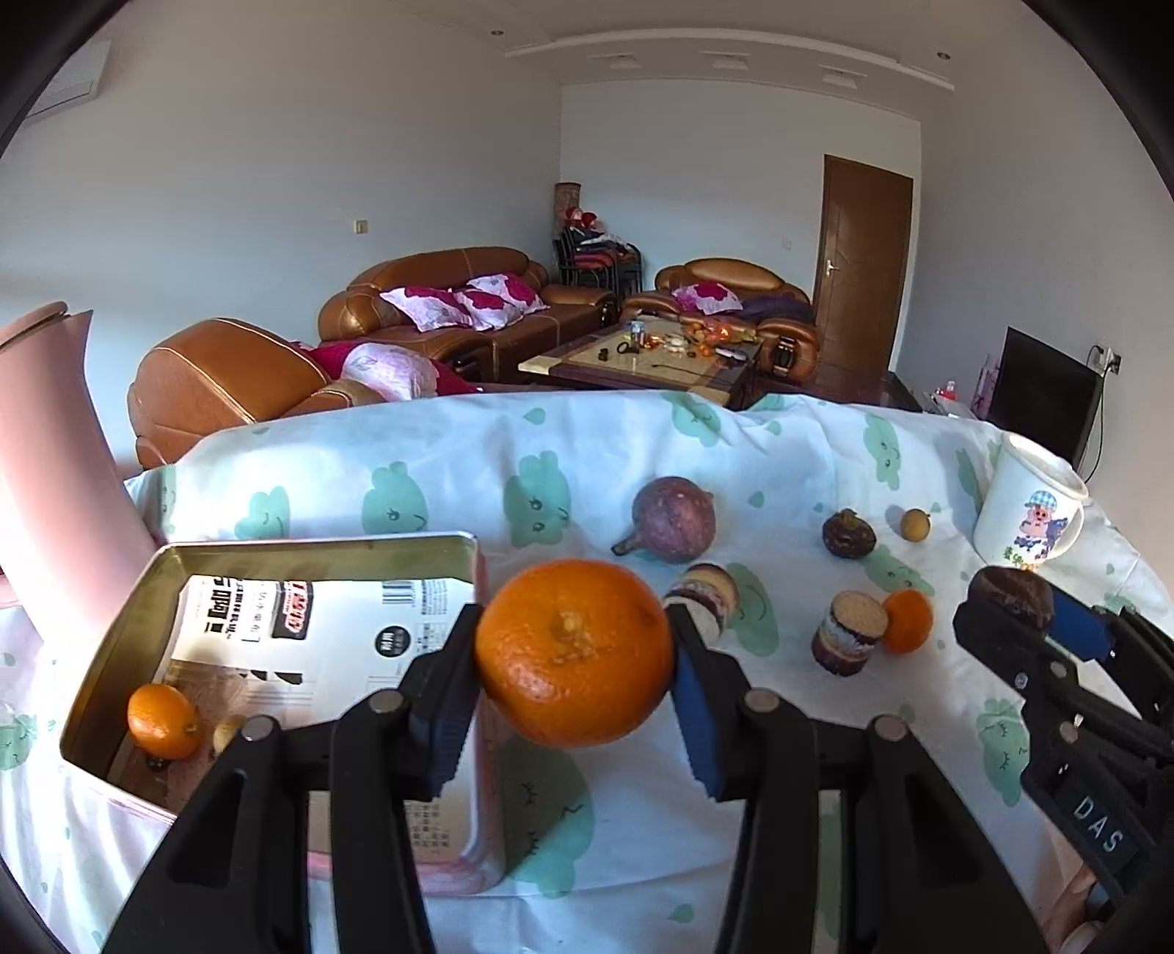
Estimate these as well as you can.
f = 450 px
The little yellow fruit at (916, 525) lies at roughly 0.268 meters from the camera.
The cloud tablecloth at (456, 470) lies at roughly 0.266 meters from the camera.
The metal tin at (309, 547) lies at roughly 0.198 meters from the camera.
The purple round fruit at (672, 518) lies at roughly 0.235 meters from the camera.
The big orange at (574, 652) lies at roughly 0.088 meters from the camera.
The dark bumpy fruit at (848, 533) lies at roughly 0.255 meters from the camera.
